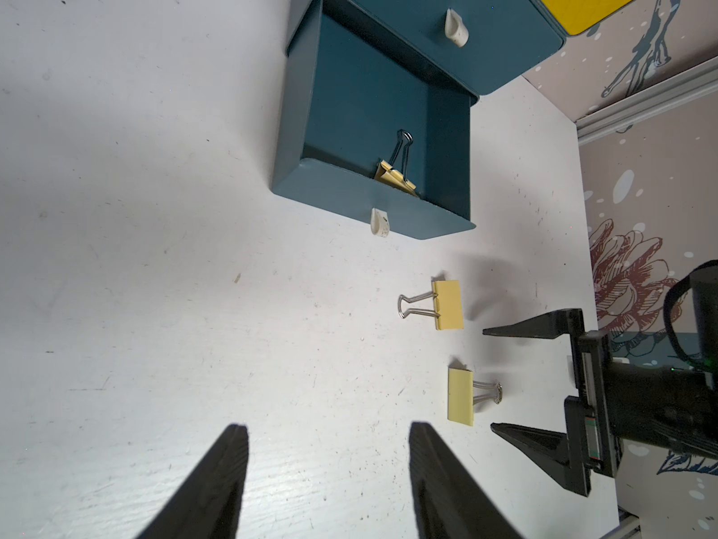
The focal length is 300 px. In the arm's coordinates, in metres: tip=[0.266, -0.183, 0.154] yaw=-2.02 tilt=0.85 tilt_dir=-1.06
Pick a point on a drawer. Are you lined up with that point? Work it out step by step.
Drawer: pixel (354, 98)
Going straight down, the gripper lands at: (219, 375)
Gap right in the picture: about 0.118 m
Gap up in the picture: about 0.249 m
Picture right, in the arm's axes = (cos(yaw), sin(yaw)) = (cos(-2.02), sin(-2.02)) = (-0.434, -0.901)
Picture up, in the arm's axes = (-sin(yaw), cos(yaw)) = (0.901, -0.434)
Move = gap right * picture right + gap up * picture up = 0.118 * (-0.434, -0.901) + 0.249 * (0.901, -0.434) = (0.173, -0.214) m
New position = tip + move = (0.266, -0.183) + (0.173, -0.214) = (0.439, -0.397) m
Length of the move = sqrt(0.173^2 + (-0.214)^2) = 0.275 m
Lined up (within 0.02 m)? 0.275 >= 0.02, so no
